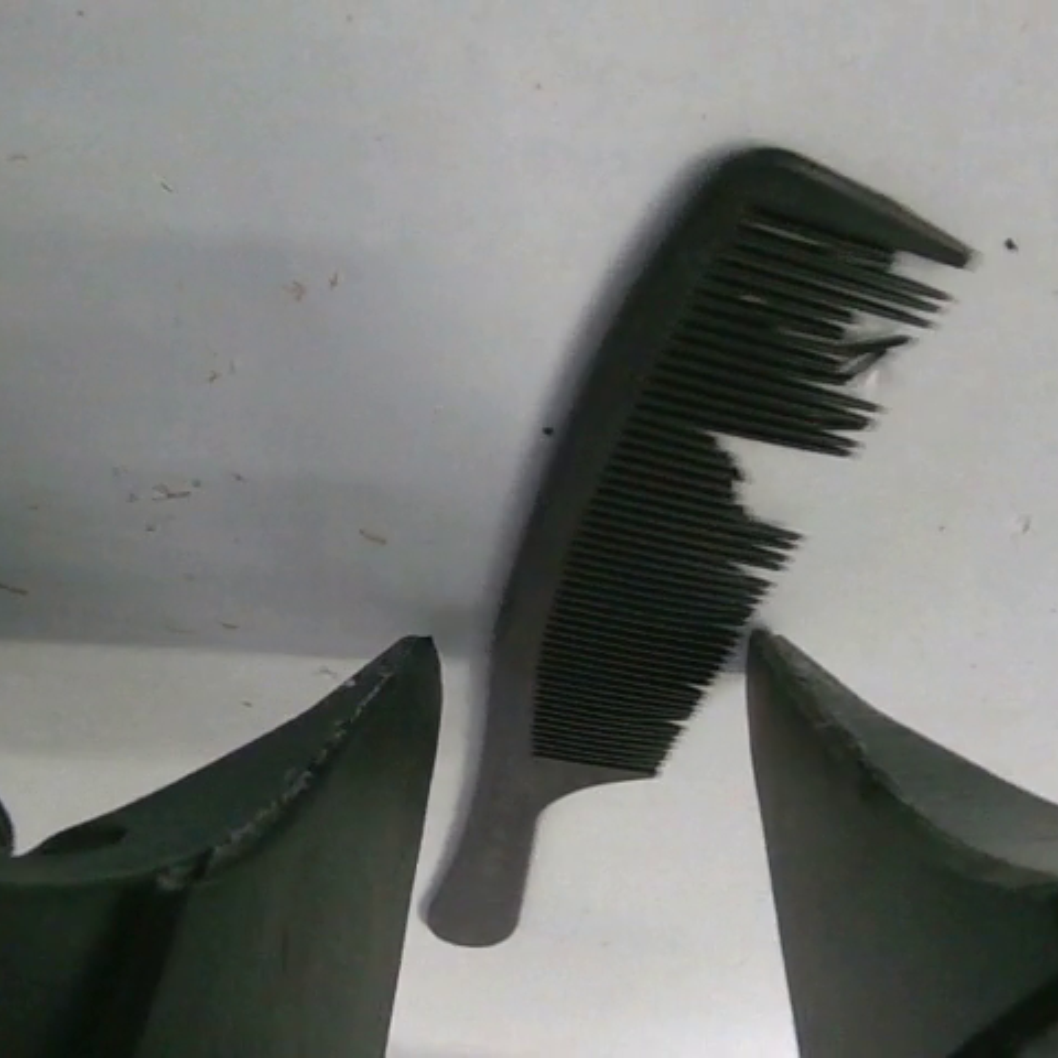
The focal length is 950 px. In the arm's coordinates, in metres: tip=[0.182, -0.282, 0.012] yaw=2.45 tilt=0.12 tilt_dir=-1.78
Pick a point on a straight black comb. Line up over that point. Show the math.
Straight black comb: pixel (765, 292)
Spot straight below the gripper: (589, 642)
Error right in the image ≈ 0.020 m
Error up in the image ≈ 0.063 m
Image right, in the arm's axes = (cos(yaw), sin(yaw)) = (cos(2.45), sin(2.45)) = (-0.770, 0.638)
Image up, in the arm's axes = (-sin(yaw), cos(yaw)) = (-0.638, -0.770)
Move = error right × image right + error up × image up = 0.020 × (-0.770, 0.638) + 0.063 × (-0.638, -0.770) = (-0.056, -0.036) m
Target = tip + move = (0.182, -0.282) + (-0.056, -0.036) = (0.126, -0.318) m
Length of the move = √((-0.056)² + (-0.036)²) = 0.067 m
Lined up before moving (within 0.02 m)? 0.067 ≥ 0.02, so no
